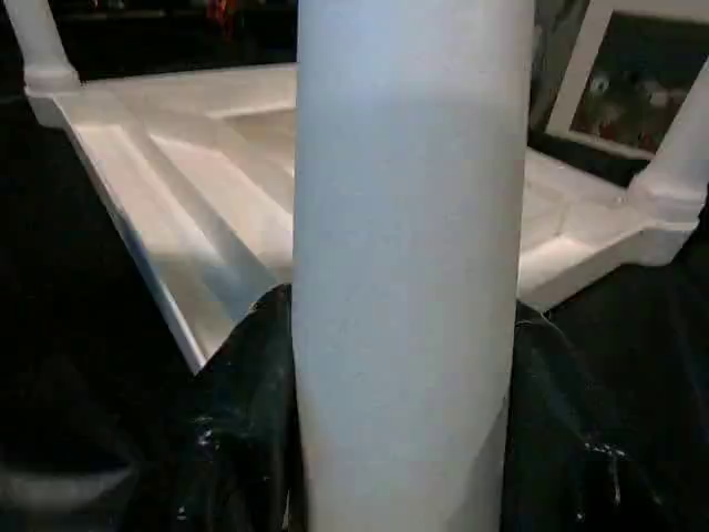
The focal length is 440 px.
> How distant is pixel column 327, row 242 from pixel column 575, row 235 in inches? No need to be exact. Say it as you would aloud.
Thirteen inches
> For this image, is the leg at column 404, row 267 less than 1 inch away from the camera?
No
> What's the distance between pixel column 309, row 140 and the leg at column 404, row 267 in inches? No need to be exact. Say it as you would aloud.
One inch
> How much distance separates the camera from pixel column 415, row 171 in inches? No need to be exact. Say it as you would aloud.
Three inches
